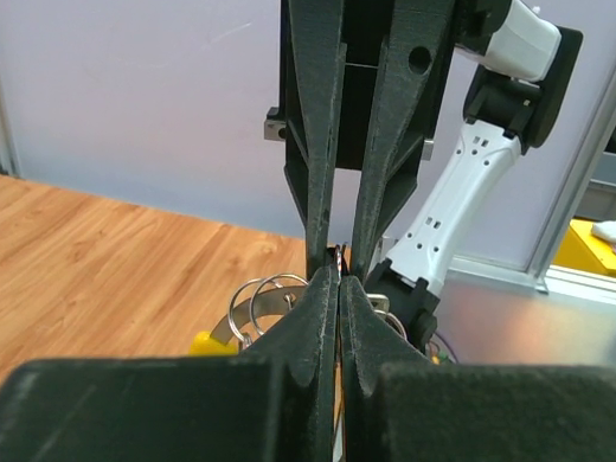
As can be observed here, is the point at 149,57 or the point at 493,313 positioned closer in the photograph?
the point at 493,313

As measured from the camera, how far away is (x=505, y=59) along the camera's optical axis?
388 mm

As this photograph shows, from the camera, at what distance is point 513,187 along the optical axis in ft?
2.442

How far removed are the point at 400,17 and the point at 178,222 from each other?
2.349 feet

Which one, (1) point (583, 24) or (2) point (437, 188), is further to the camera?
(1) point (583, 24)

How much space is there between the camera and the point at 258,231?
2.703 ft

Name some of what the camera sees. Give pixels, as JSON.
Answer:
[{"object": "keyring", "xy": [258, 294]}]

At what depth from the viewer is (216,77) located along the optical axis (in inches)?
30.23

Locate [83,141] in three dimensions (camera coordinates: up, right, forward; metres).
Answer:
(0.166, -0.415, 0.883)

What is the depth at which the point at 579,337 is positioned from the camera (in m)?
0.681

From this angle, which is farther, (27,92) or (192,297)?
(27,92)

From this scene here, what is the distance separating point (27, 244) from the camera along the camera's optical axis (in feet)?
2.368

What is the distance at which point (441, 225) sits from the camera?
49.7cm

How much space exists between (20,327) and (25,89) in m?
0.483

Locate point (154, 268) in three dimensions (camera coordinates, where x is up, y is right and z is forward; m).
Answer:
(-0.056, -0.228, 0.708)

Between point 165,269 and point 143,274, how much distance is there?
31 mm

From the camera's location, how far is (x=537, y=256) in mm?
786

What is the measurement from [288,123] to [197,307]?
488 millimetres
